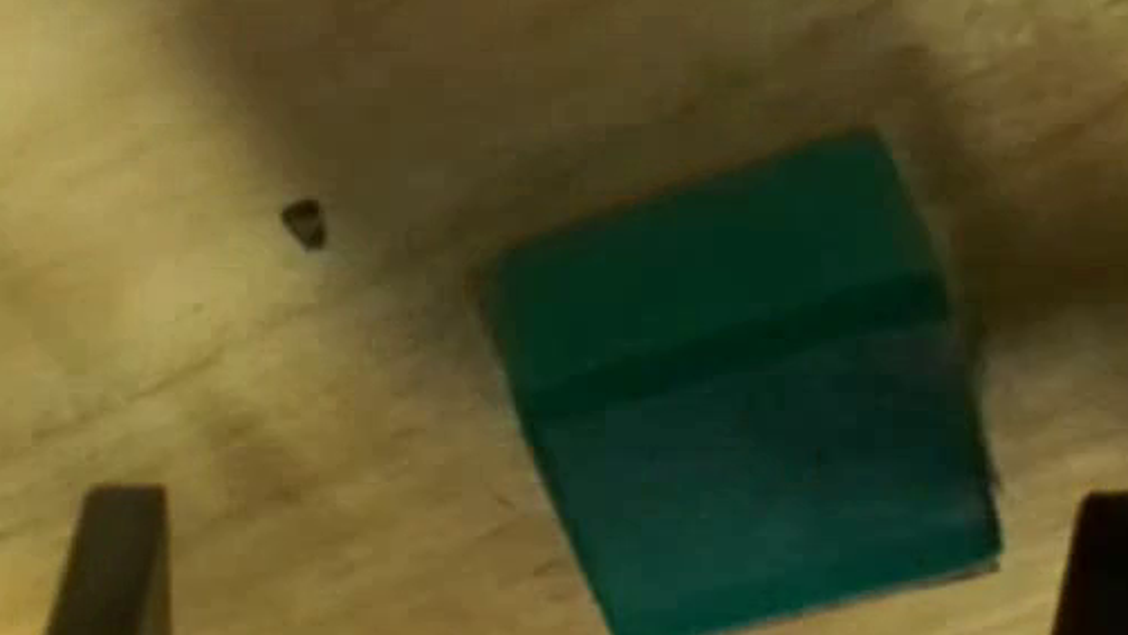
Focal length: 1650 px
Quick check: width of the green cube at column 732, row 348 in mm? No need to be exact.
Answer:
38 mm
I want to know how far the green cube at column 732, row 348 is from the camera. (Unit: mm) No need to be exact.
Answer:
146 mm
